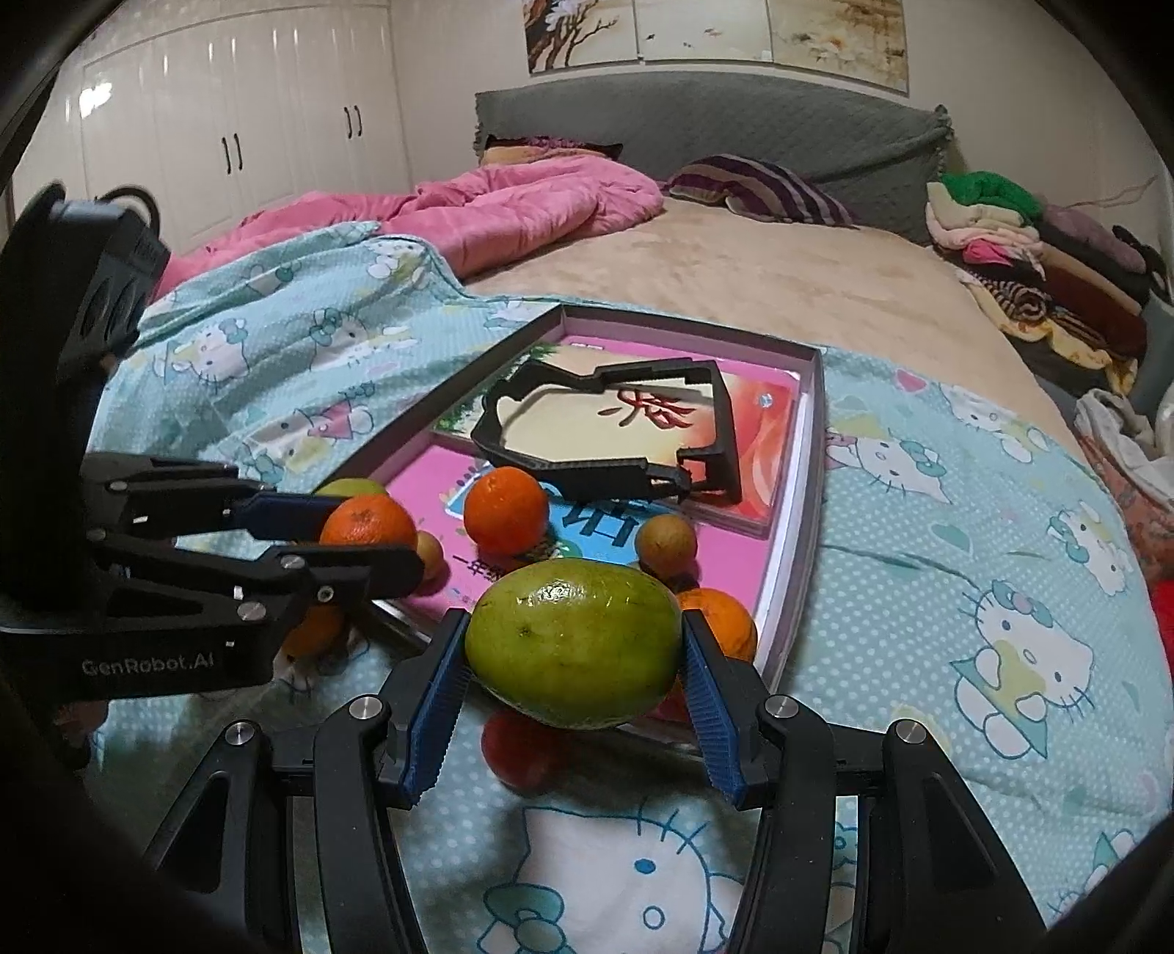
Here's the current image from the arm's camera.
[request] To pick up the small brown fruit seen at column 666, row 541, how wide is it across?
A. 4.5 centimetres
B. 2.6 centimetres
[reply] B.
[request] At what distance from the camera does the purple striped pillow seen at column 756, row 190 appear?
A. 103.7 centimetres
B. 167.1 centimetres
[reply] A.
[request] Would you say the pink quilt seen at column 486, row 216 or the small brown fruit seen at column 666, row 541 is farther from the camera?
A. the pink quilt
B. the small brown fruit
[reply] A.
